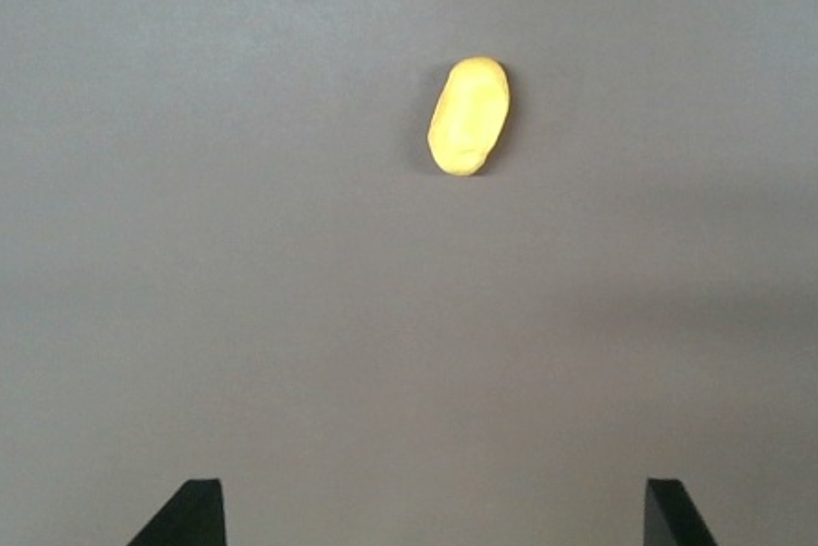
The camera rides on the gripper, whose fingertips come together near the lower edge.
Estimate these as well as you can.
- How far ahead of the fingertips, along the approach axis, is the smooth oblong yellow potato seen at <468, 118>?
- 393 mm
